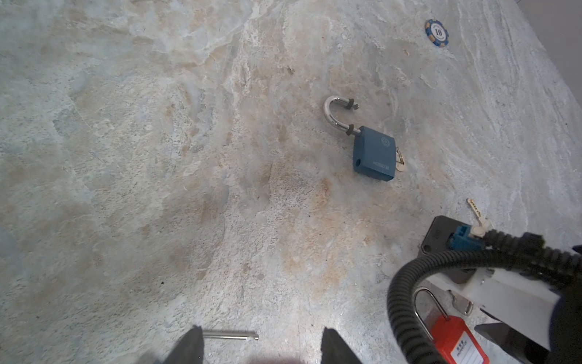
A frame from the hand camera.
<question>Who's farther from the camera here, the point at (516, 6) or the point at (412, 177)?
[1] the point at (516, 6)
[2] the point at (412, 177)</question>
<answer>1</answer>
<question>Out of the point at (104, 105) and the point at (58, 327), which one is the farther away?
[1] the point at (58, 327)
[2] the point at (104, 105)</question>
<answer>2</answer>
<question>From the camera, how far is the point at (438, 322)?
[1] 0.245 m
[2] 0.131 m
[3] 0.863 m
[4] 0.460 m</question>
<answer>1</answer>
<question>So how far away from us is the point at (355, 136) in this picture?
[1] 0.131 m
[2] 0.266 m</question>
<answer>2</answer>
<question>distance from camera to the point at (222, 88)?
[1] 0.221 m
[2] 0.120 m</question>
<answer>1</answer>
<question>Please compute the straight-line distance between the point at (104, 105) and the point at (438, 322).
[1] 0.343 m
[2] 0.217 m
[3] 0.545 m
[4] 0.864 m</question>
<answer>1</answer>
